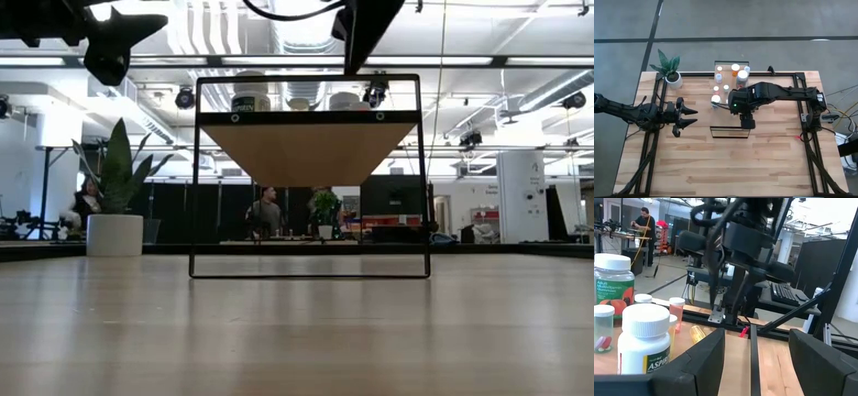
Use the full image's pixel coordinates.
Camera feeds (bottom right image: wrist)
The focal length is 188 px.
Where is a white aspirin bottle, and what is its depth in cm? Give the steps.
Position in the image: (644, 344)
Edge pixels: (619, 337), (670, 343)
Apparent size = sqrt((670 - 619)^2 + (343 - 337)^2) = 51 px
Real size: about 5.0 cm
Distance from the camera = focal length * real size / apparent size = 188 * 5.0 / 51 = 18.4 cm
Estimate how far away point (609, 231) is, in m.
3.635
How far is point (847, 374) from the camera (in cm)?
5.8
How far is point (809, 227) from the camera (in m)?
4.755
